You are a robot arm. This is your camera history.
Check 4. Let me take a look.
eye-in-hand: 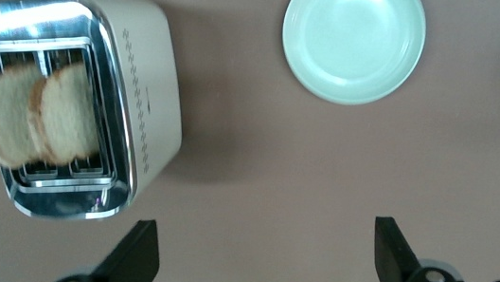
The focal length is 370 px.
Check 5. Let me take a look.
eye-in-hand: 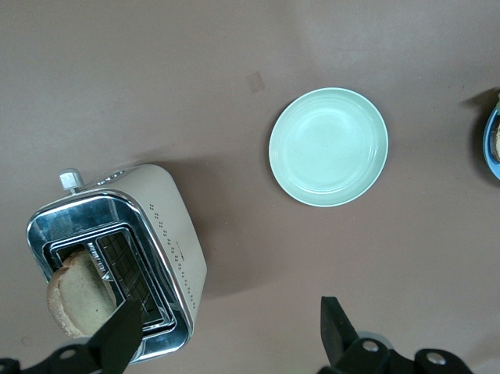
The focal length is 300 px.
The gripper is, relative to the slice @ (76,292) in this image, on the right.
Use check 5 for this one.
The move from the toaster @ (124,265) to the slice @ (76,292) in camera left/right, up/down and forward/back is 4.0 cm left, 2.3 cm down and 4.2 cm back.
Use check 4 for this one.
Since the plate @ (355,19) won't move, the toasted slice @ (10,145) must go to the right in the image to meet it.
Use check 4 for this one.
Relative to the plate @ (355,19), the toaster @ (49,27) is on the left in the image.
